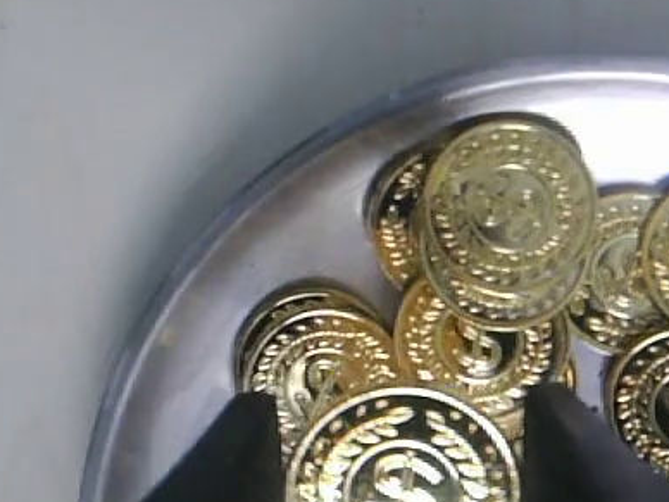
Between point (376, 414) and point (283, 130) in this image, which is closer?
point (376, 414)

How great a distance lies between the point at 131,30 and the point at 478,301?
0.094 m

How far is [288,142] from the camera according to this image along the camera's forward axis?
7.17 inches

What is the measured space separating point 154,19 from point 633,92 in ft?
0.333

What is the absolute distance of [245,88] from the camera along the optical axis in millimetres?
183

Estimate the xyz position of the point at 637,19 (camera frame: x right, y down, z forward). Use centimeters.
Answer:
(6.2, -4.8, 17.1)

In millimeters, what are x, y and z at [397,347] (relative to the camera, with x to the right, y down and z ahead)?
(13, 20, 173)

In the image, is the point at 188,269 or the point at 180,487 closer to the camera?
the point at 180,487

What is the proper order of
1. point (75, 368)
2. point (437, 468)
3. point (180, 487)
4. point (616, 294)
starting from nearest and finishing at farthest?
point (180, 487)
point (437, 468)
point (616, 294)
point (75, 368)

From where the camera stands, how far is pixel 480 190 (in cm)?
16.6

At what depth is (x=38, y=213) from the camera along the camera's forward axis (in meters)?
0.191

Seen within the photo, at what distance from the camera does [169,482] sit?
0.094 m

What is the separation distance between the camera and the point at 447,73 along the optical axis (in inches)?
6.71

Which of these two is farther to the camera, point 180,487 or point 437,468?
point 437,468

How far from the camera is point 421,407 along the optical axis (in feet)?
0.393

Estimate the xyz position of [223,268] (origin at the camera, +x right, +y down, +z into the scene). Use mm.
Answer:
(-23, 4, 178)

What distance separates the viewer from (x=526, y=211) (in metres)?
0.165

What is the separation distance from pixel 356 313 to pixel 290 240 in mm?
20

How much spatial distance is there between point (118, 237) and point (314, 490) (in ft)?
0.285

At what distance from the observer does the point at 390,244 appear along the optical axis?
173 millimetres

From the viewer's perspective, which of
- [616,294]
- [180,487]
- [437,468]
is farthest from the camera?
[616,294]

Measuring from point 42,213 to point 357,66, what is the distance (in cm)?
7.6

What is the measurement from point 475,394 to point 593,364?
0.025 m
